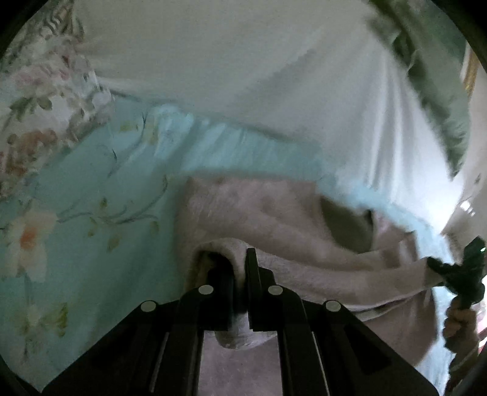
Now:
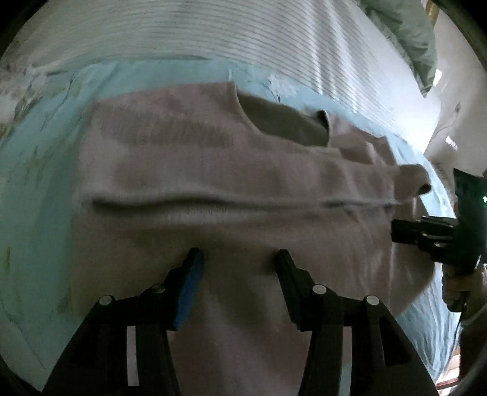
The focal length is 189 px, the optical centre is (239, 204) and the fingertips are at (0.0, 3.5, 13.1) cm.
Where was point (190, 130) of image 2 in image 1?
[286, 240]
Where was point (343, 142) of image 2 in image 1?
[383, 242]
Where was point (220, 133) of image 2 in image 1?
[309, 248]
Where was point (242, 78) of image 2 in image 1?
[317, 173]
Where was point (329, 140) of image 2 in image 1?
[373, 241]
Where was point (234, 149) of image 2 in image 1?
[316, 263]
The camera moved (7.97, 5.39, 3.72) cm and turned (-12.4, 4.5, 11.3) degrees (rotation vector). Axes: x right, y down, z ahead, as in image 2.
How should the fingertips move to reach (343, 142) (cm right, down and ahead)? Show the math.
Same point in image 1: (383, 242)
Lens distortion: too large to triangulate
Estimated depth ≈ 24.2 cm
Right of the camera ≈ 15.6 cm
Down from the camera ≈ -9.3 cm
Offset = (right, down, depth) - fingertips = (15.6, -9.3, 24.2) - (0.0, 3.5, 13.1) = (15.6, -12.8, 11.1) cm
Between the fingers? no
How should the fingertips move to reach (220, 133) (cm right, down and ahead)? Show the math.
Same point in image 1: (309, 248)
Lens distortion: too large to triangulate
Estimated depth ≈ 15.9 cm
Right of the camera ≈ -1.7 cm
Down from the camera ≈ -6.3 cm
Offset = (right, down, depth) - fingertips = (-1.7, -6.3, 15.9) - (0.0, 3.5, 13.1) = (-1.7, -9.8, 2.8) cm
Between the fingers? no
